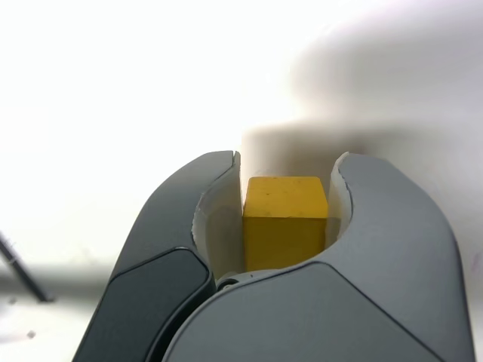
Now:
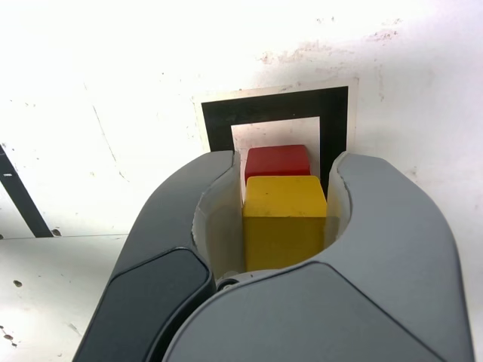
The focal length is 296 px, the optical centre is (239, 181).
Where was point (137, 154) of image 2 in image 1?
[101, 249]
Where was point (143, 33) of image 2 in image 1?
[89, 172]
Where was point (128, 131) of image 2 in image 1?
[91, 234]
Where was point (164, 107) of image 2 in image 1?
[114, 219]
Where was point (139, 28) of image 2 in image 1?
[85, 169]
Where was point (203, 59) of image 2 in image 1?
[134, 188]
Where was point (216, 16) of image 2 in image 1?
[137, 161]
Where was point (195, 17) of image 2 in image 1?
[122, 162]
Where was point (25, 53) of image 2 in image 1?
[12, 185]
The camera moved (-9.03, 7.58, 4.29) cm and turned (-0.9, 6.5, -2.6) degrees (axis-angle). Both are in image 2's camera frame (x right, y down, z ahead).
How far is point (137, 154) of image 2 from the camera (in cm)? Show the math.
Match in image 1: (101, 249)
Lens distortion: small
Without the rotation = (101, 249) rotated by (0.9, -6.5, 2.6) degrees = (55, 241)
Parallax in y = 241 - 154 = 87 px
Pixels from centre = 241 - 181 = 60 px
Depth = (focal length * move down - pixels from centre * move ahead) / parallax = (296 * 7.58 - 60 * 4.29) / 87 = (2243.68 - 257.4) / 87 = 1986.28 / 87 = 22.8 cm
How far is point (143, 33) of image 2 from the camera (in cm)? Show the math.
Match in image 1: (89, 172)
Lens distortion: small
Without the rotation = (89, 172) rotated by (0.9, -6.5, 2.6) degrees = (45, 159)
Parallax in y = 159 - 33 = 126 px
Pixels from centre = 159 - 181 = -22 px
Depth = (focal length * move down - pixels from centre * move ahead) / parallax = (296 * 7.58 - (-22) * 4.29) / 126 = (2243.68 - (-94.38)) / 126 = 2338.06 / 126 = 18.6 cm
